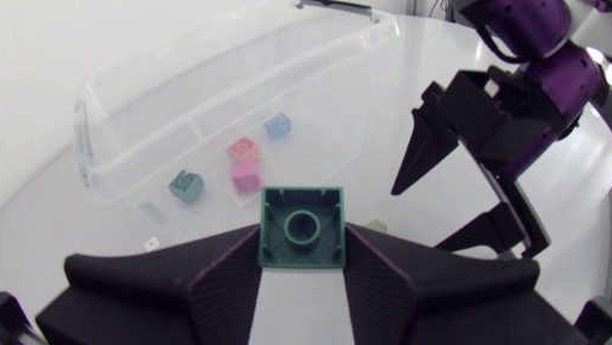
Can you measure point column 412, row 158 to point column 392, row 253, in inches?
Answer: Approximately 6.7 inches
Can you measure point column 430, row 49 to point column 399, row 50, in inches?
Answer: Approximately 3.5 inches
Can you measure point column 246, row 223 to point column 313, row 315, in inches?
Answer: Approximately 4.9 inches
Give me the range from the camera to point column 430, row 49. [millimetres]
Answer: Approximately 563 millimetres
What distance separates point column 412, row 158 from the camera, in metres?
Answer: Approximately 0.216 metres
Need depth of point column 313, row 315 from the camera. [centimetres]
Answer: Approximately 21.8 centimetres
